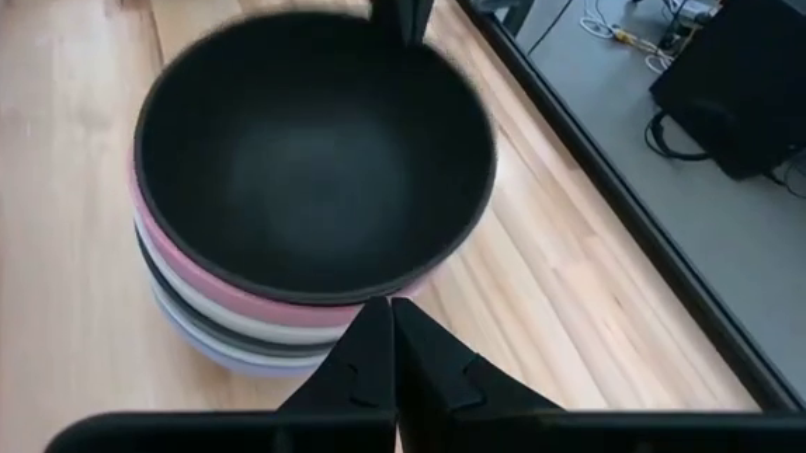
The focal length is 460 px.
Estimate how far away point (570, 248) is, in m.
0.404
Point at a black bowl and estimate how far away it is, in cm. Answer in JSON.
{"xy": [315, 149], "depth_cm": 23.3}
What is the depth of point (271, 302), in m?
0.160
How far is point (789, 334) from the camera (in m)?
1.604
